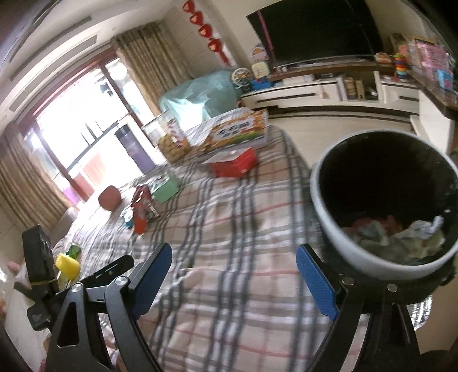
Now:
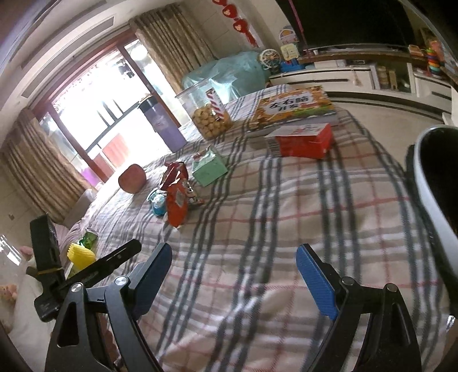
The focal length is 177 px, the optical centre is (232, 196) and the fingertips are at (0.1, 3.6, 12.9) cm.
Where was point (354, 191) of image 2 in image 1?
[256, 200]
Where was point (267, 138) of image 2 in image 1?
[204, 164]
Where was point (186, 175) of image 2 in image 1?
[148, 195]
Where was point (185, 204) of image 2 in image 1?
[145, 217]
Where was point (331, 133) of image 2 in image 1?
[255, 155]
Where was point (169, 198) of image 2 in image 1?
[134, 213]
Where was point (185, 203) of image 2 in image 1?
[145, 217]
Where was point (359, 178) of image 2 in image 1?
[262, 190]
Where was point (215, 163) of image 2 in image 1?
[169, 185]
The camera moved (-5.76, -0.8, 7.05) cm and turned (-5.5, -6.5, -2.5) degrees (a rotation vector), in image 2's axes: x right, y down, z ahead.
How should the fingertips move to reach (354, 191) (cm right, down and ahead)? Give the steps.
Same point in image 1: (256, 200)
Lens distortion: too large to triangulate
Depth: about 13.0 cm
Right of the camera: about 10.9 cm
Down from the camera: about -0.4 cm
From the fingertips = (right, down, depth) - fingertips = (10.9, -0.4, 13.0) - (0.1, 3.6, 12.9) = (10.8, -4.0, 0.1) cm
Between the fingers? no
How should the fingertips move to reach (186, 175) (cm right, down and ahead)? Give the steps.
Same point in image 1: (148, 195)
Lens distortion: too large to triangulate
Depth: about 30.9 cm
Right of the camera: about -8.3 cm
Down from the camera: about -3.7 cm
From the fingertips = (right, down, depth) - fingertips = (-8.3, -3.7, 30.9) - (0.1, 3.6, 12.9) = (-8.4, -7.3, 18.0) cm
Between the fingers? no
